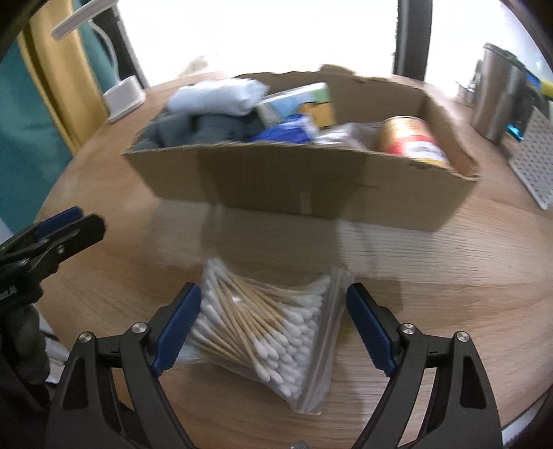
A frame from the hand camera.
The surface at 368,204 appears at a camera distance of 131 mm.
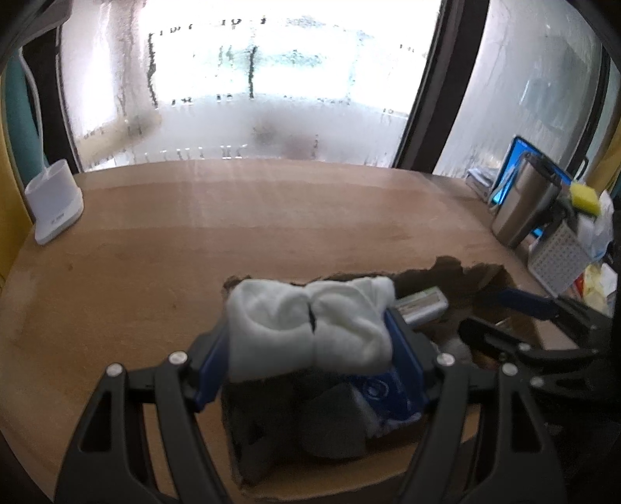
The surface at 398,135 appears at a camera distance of 444 mm.
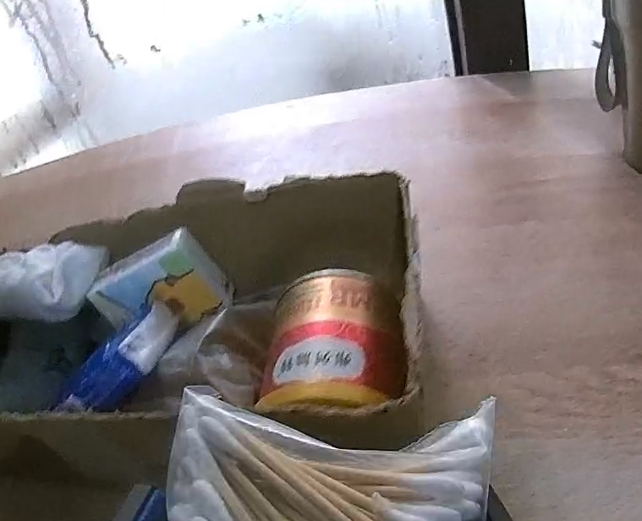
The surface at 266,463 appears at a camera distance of 101 mm.
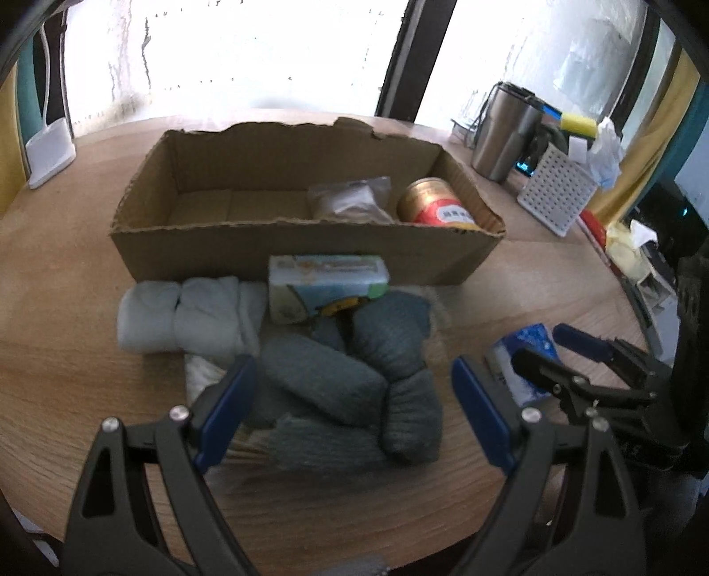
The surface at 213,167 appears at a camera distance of 200 mm.
